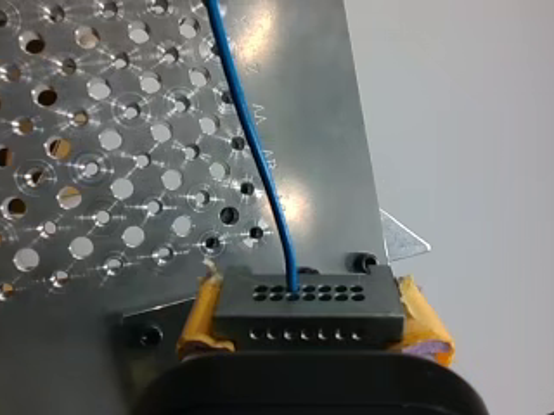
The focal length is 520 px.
In camera coordinates, pixel (92, 255) has a depth of 211 millimeters.
In camera coordinates, pixel (359, 210) has a depth of 244 millimeters.
In camera coordinates, pixel (132, 89) has a depth of 214 millimeters.
In camera coordinates, pixel (238, 159) has a depth of 227 millimeters.
In camera coordinates, pixel (12, 244) has a depth of 203 millimeters.
In camera coordinates, pixel (239, 239) has a depth of 228 millimeters.
The estimated depth of pixel (208, 114) from the camera is 223 millimeters.
Measured point to point, pixel (359, 210) and pixel (239, 239) are 59 millimeters apart.
